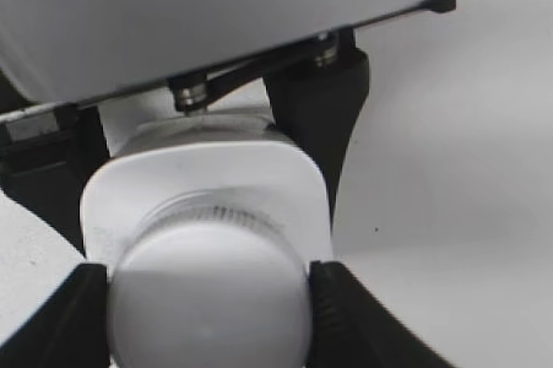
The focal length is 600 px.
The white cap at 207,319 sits 1 cm from the gripper's fingertips.
